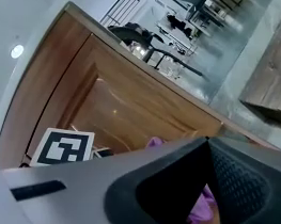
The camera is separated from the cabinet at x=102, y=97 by 29.7 centimeters.
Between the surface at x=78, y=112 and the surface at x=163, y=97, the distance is 15.4 centimeters.
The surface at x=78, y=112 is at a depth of 31.0 centimeters.
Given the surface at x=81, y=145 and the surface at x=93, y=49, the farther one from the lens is the surface at x=93, y=49.
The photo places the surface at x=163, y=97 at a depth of 27.4 centimeters.
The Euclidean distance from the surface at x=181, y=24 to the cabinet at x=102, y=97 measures 513.6 centimeters.
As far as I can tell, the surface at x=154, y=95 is 27.5 centimeters from the camera.
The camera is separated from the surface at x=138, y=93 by 28.0 centimeters.
